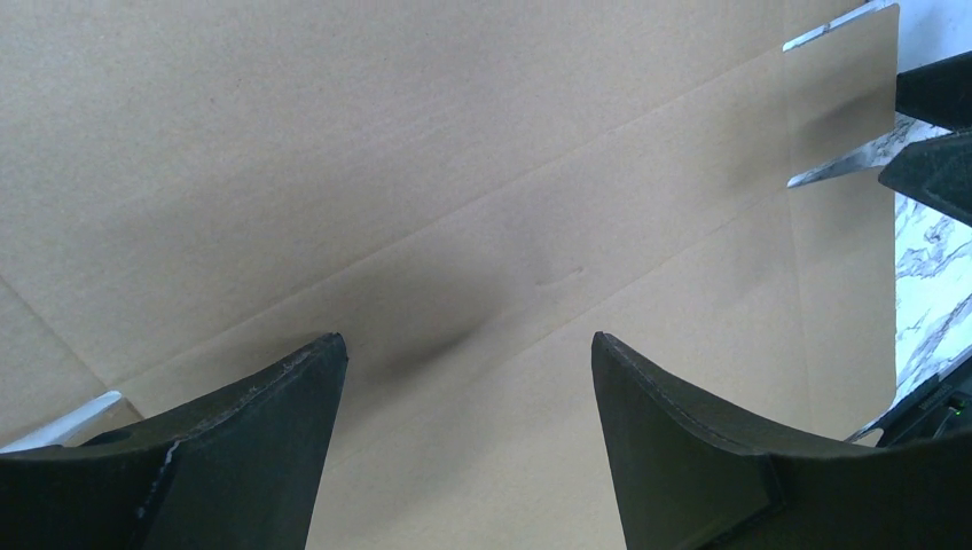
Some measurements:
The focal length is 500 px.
Distance the end effector must still advance to come level with the cardboard at (467, 182)? Measure in metres.
=> 0.041 meters
